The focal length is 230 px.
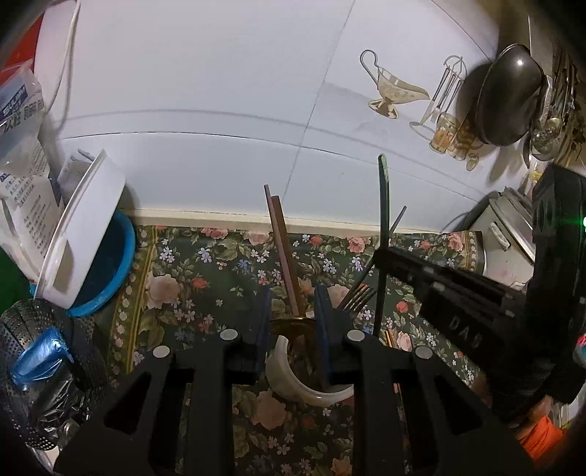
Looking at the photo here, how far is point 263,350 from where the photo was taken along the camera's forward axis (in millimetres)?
76

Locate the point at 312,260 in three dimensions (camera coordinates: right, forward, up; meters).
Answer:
(0.033, 0.381, -0.041)

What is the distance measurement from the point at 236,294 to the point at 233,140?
20.6 cm

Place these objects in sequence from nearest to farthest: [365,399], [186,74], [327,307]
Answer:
[365,399]
[327,307]
[186,74]

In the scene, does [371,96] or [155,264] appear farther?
[155,264]

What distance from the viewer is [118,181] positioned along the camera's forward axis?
17.1 centimetres

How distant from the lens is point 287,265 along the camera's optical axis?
6.85 inches

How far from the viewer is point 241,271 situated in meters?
0.329

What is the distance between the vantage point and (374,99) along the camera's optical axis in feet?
0.817

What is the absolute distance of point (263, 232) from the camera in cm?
37.0

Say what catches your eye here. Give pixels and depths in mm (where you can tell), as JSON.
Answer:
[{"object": "blue bowl", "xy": [113, 270]}, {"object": "gold spoon", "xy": [293, 323]}, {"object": "white tub", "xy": [80, 234]}, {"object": "white cup", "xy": [306, 390], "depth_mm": 155}, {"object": "dark pan", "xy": [509, 95]}, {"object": "fork", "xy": [356, 296]}]

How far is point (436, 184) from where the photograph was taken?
0.390 meters

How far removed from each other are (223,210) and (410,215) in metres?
0.380

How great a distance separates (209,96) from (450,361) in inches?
21.81

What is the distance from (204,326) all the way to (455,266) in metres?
0.526

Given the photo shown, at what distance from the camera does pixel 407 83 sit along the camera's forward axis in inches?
9.12

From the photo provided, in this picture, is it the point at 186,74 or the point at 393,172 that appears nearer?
the point at 186,74

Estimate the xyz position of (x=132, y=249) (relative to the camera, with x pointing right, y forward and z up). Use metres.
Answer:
(-0.204, 0.232, -0.017)
